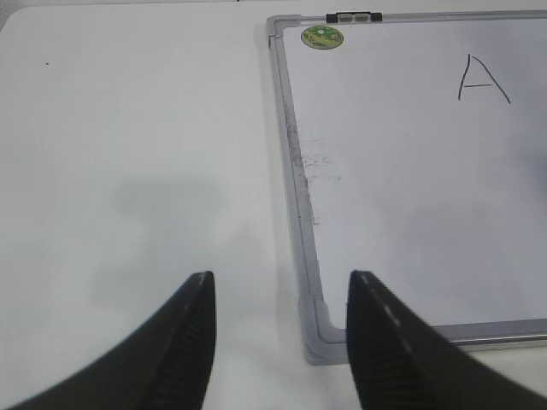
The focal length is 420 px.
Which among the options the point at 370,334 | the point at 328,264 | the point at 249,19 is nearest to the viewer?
the point at 370,334

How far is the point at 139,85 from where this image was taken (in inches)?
19.01

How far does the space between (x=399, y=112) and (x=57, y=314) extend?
1.205ft

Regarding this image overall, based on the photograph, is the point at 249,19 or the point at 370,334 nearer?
the point at 370,334

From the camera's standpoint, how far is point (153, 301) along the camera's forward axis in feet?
1.06

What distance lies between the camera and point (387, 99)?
0.46 m

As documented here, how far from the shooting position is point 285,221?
1.214 feet

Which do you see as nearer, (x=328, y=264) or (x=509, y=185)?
(x=328, y=264)

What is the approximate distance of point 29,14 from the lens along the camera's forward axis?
570mm

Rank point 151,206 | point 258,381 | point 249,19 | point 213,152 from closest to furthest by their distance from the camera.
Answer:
point 258,381 → point 151,206 → point 213,152 → point 249,19

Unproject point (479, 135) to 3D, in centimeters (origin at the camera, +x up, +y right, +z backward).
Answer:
(5.6, 20.8, -42.8)

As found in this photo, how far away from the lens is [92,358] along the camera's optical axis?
297mm

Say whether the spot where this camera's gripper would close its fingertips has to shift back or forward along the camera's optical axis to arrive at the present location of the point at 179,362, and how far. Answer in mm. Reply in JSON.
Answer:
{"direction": "back", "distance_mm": 37}

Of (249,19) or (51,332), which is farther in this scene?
(249,19)

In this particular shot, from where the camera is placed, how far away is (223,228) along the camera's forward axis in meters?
0.36

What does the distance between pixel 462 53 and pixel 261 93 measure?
0.25 m

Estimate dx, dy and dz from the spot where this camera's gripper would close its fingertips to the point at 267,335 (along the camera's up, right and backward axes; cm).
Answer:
(-7.0, -0.7, -18.8)

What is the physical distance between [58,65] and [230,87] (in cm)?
20.8

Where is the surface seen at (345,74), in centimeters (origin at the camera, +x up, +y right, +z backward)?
(13.4, 8.3, -48.6)

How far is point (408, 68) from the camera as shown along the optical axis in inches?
19.50

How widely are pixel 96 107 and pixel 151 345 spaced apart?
0.43m

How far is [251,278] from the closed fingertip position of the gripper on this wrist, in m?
0.22

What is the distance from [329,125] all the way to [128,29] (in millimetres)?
309

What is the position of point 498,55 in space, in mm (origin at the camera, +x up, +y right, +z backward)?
(163, 273, -514)

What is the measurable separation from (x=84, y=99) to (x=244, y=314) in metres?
0.31

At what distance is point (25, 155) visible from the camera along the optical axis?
16.25 inches

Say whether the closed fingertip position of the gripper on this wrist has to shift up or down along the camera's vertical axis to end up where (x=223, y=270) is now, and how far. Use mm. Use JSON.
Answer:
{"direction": "down", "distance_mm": 29}
